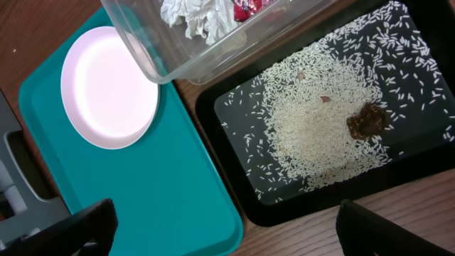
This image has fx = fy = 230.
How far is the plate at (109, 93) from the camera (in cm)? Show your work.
Physical size ≈ 18.2 cm
Edge pixels: (71, 47), (139, 137)
Size in the image = √((139 - 71)² + (137 - 47)²) = 113 px
Distance = focal length × physical size / size in the image = 230 × 18.2 / 113 = 37.0 cm
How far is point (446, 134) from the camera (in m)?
0.25
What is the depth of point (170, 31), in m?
0.32
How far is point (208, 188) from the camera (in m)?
0.34
